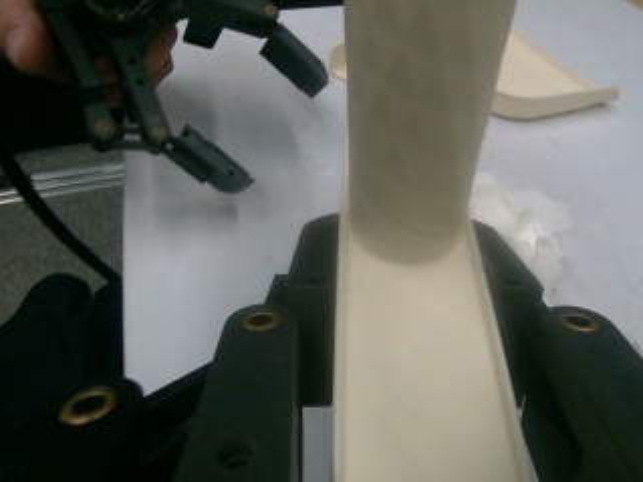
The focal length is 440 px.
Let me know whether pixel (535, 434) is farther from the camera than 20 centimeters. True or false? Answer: False.
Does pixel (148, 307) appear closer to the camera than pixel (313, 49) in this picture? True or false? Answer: True.
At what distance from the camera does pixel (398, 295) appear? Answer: 8.1 centimeters.
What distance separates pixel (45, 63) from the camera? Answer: 20.0 centimeters.
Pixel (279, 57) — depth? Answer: 25.0 centimeters.
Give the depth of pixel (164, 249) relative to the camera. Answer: 22.2 centimeters.
